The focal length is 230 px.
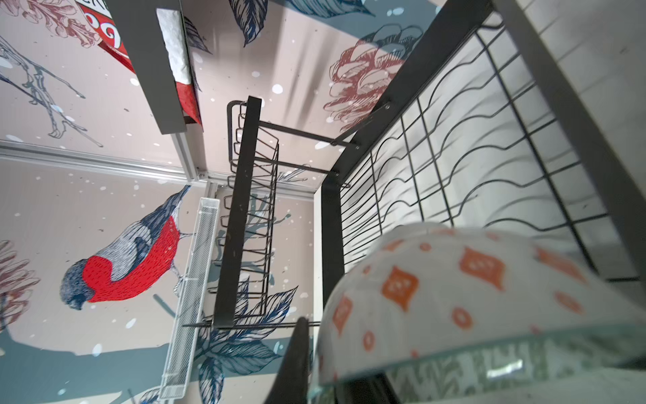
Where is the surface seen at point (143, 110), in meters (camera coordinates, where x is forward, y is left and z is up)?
(0.538, 0.423, 0.196)

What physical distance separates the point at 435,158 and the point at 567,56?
12.7 centimetres

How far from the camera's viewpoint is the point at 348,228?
0.487 m

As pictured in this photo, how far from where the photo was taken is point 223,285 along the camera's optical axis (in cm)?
21.0

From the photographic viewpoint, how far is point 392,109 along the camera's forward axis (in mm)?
345

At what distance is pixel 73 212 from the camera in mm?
633

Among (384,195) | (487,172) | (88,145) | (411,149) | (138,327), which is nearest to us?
(487,172)

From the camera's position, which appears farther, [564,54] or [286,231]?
[286,231]

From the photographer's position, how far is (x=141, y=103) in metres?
0.521

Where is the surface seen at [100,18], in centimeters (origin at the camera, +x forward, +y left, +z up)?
(26.6, 26.0, 19.9)

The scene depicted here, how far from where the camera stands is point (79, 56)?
1.393 feet

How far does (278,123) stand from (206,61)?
19.3cm

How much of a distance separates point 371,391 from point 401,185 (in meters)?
0.298

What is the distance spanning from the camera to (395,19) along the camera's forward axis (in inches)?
14.35

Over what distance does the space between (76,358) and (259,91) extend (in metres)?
0.737

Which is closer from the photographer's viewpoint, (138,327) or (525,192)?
(525,192)

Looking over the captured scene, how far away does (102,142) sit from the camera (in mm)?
626

